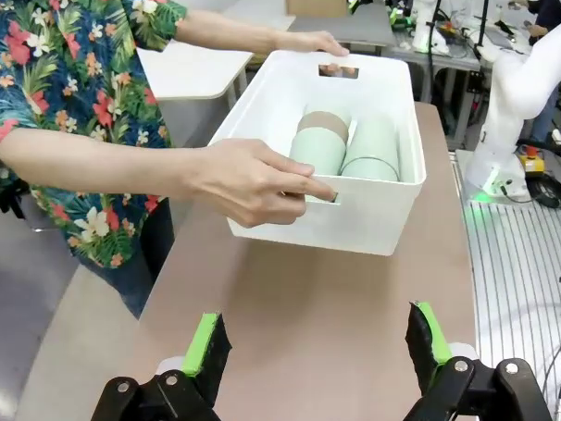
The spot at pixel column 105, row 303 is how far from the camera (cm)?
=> 161.0 centimeters.
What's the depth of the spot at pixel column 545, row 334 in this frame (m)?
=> 0.579 meters.
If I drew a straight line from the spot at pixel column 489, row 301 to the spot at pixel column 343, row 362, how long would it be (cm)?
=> 43.0 centimeters.
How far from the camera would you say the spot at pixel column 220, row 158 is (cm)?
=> 32.8 centimeters.
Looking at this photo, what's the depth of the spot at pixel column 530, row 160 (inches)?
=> 35.0 inches.
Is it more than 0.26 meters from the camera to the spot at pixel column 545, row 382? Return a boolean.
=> True
